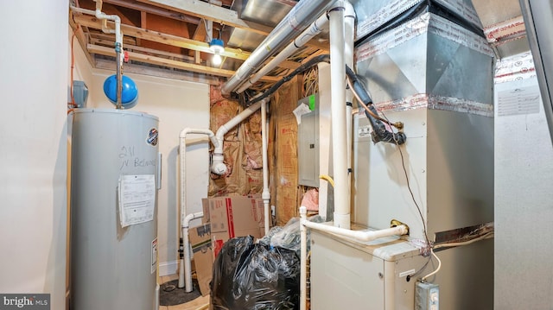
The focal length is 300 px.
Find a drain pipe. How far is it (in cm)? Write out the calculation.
Position in the image: (184, 205)
Edges: (186, 290), (191, 128)
Size in pixels = √((191 - 186)² + (290 - 128)²) = 162 px
True size ≈ 145.6 cm
Distance = focal length × true size / size in pixels = 300 × 145.6 / 162 = 269.6 cm
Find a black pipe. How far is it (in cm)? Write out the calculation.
Position in the image: (372, 121)
Edges: (346, 66), (397, 144)
Size in pixels = √((397 - 346)² + (144 - 66)²) = 93 px
True size ≈ 42.4 cm
Distance = focal length × true size / size in pixels = 300 × 42.4 / 93 = 136.8 cm
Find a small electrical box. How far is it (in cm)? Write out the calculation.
Position in the image: (308, 143)
Edges: (308, 186), (311, 95)
Size in pixels = √((311 - 308)² + (186 - 95)²) = 91 px
True size ≈ 71.9 cm
Distance = focal length × true size / size in pixels = 300 × 71.9 / 91 = 237.0 cm
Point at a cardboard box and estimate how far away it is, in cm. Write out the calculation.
Position in the image: (202, 256)
Edges: (200, 225), (206, 294)
Size in pixels = √((206 - 200)² + (294 - 225)²) = 69 px
True size ≈ 61.8 cm
Distance = focal length × true size / size in pixels = 300 × 61.8 / 69 = 268.7 cm
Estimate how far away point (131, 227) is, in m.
1.63
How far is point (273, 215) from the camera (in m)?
2.97
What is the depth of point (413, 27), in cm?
132.4
